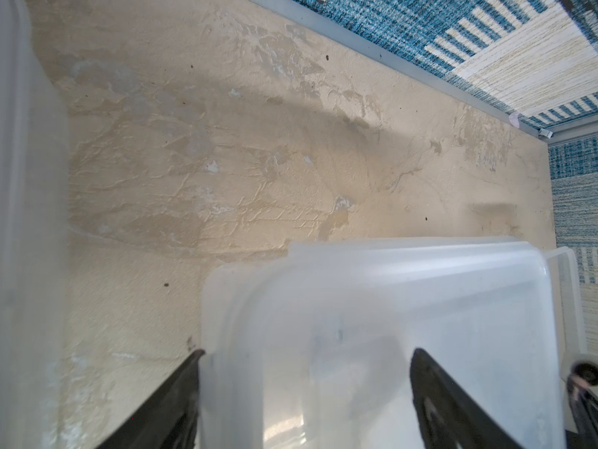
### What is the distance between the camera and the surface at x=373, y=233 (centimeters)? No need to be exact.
22 centimeters

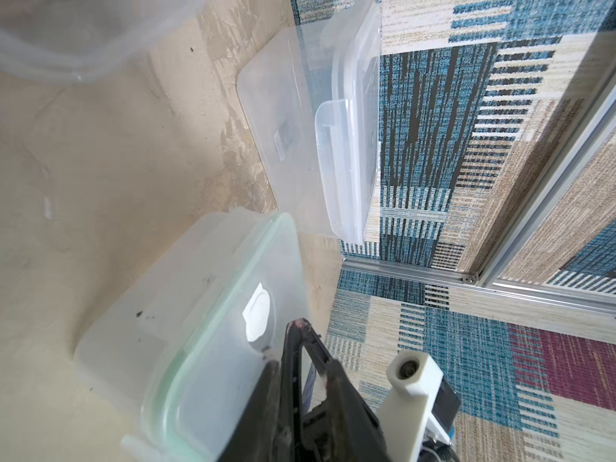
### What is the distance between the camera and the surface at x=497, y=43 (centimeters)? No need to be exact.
32 centimeters

